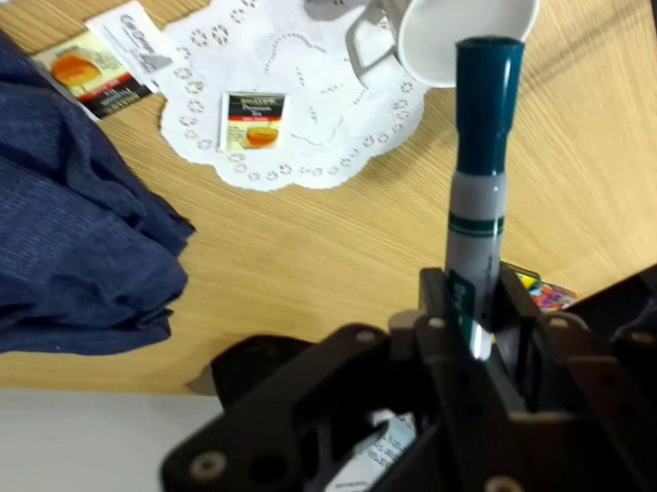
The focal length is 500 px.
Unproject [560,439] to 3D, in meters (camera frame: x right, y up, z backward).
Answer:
(0.042, -0.035, -0.087)

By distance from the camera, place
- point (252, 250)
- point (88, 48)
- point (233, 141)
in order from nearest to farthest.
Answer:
point (88, 48)
point (233, 141)
point (252, 250)

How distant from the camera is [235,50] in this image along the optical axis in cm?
39.9

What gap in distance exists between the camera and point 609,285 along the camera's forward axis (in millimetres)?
1156

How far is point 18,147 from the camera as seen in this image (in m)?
0.397

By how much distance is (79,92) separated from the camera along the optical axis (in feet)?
1.318

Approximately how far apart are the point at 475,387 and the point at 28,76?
1.301ft

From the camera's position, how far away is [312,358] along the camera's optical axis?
0.367 feet

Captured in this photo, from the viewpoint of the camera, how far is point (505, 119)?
0.435 feet

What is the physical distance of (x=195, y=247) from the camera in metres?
0.605

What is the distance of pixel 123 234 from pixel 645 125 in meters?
0.625

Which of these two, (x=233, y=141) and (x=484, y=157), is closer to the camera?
(x=484, y=157)

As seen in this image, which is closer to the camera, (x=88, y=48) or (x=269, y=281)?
(x=88, y=48)

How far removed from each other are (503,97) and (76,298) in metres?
0.528

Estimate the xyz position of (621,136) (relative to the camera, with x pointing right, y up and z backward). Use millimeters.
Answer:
(381, 143, -622)

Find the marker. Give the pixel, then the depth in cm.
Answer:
(478, 199), 14.4 cm

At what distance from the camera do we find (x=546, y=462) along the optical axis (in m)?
0.082

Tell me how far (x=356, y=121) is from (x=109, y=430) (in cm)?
72.5
